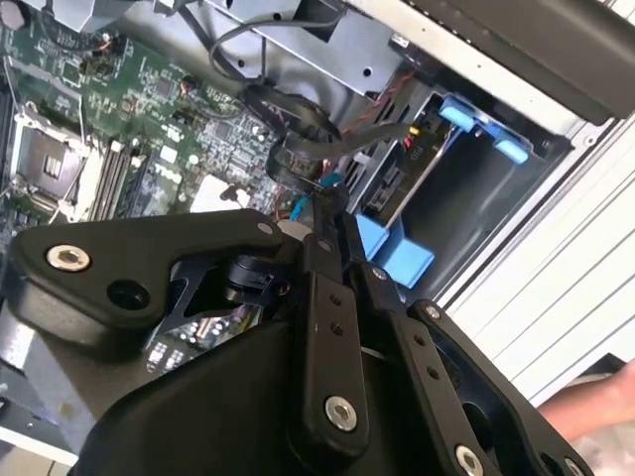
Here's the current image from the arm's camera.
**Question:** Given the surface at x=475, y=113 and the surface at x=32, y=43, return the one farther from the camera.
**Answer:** the surface at x=32, y=43

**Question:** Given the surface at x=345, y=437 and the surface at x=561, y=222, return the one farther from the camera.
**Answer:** the surface at x=561, y=222

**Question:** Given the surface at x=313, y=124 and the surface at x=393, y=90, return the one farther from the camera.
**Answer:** the surface at x=313, y=124

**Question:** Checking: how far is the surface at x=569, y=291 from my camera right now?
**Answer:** The depth is 39.1 cm.

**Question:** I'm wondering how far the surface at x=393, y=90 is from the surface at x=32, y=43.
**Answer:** About 30.6 cm apart.

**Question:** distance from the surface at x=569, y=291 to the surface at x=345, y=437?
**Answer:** It's about 41.4 cm.

